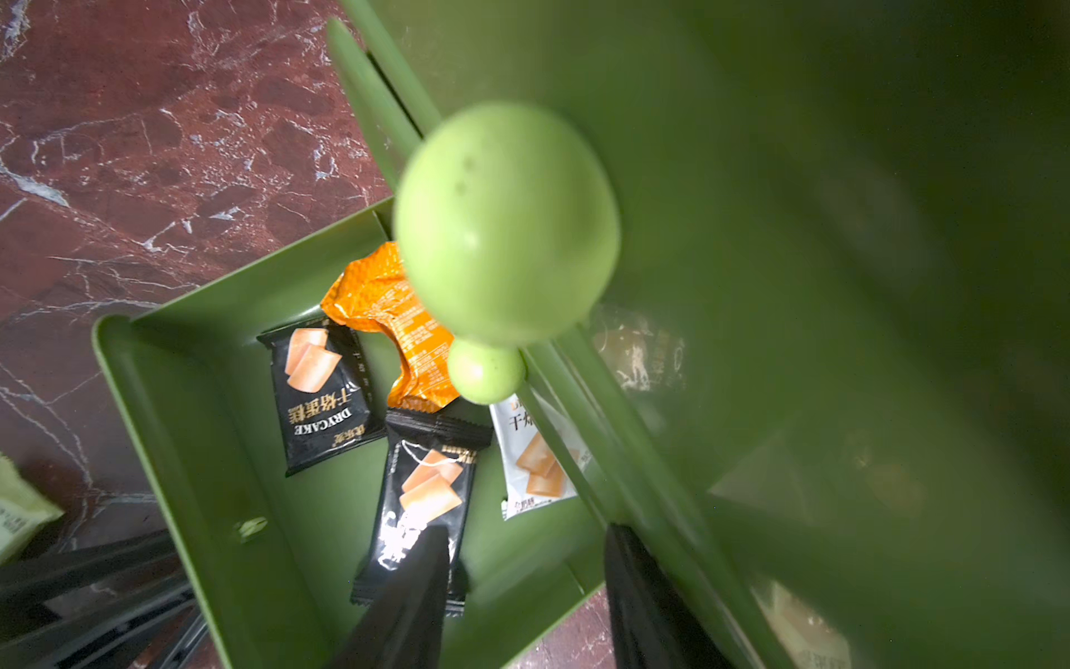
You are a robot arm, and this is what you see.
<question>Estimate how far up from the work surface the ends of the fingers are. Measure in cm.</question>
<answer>12.5cm</answer>
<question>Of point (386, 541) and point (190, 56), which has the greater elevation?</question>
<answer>Point (386, 541)</answer>
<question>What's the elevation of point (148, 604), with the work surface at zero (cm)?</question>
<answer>6.8cm</answer>
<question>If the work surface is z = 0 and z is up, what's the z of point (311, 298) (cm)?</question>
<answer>1.8cm</answer>
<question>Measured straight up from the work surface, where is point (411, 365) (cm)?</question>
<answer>2.9cm</answer>
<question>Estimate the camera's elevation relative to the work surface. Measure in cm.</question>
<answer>22.9cm</answer>
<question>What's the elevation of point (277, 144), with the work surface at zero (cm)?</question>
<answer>0.0cm</answer>
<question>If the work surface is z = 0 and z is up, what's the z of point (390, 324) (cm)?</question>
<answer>3.2cm</answer>
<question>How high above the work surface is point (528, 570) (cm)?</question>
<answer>1.5cm</answer>
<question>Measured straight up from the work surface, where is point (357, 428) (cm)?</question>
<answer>2.2cm</answer>
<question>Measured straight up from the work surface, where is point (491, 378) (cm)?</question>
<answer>12.1cm</answer>
